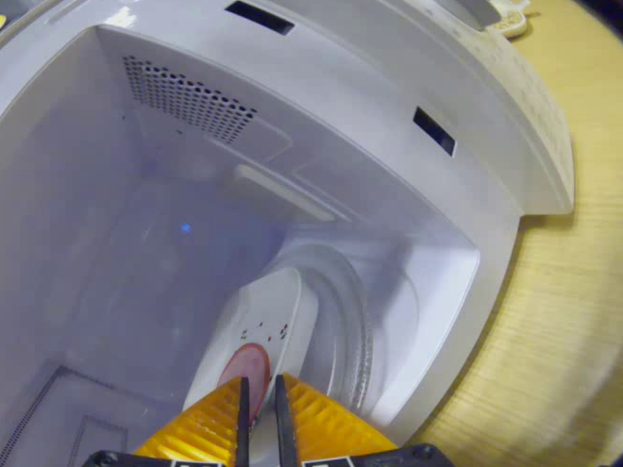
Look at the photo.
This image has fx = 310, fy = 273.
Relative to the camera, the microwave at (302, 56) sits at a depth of 8.4 centimeters.
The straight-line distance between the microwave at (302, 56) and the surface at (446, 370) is 15.3 centimeters.
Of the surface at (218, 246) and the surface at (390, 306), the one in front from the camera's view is the surface at (390, 306).
